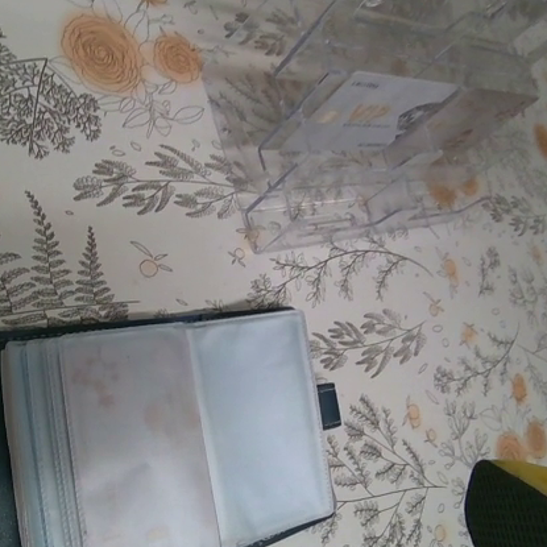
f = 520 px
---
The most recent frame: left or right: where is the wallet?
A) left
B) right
A) left
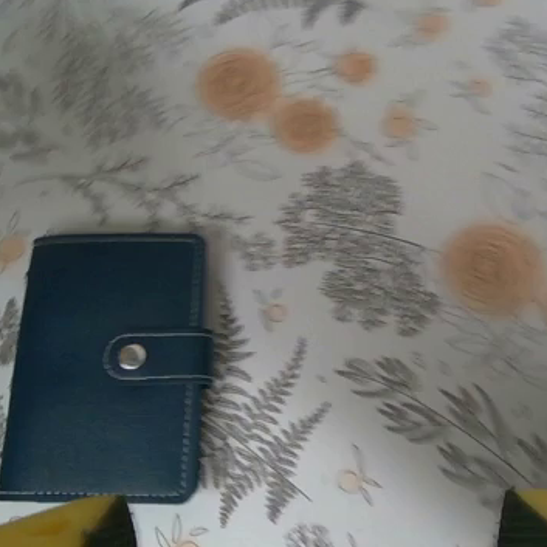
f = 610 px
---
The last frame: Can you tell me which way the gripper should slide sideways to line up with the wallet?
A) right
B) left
B) left
